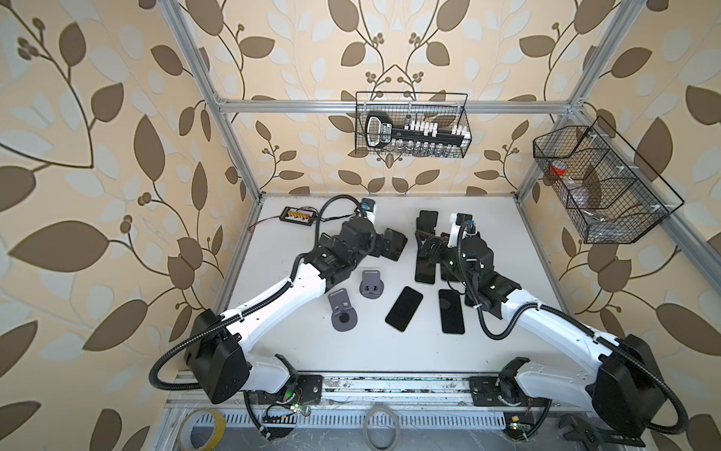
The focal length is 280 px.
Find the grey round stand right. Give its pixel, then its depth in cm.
(371, 286), 90.0 cm
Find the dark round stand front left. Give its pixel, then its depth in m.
(344, 317), 0.877 m
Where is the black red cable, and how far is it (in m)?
(275, 217), 1.144 m
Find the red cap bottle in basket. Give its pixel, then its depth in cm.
(560, 168), 89.6 cm
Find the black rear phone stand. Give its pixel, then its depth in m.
(426, 222), 1.043 m
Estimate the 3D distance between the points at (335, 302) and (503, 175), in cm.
88.2
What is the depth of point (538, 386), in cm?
58.6
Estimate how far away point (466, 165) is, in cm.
114.6
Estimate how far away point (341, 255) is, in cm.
58.5
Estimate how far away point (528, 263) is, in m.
1.011
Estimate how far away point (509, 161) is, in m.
1.124
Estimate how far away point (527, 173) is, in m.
1.169
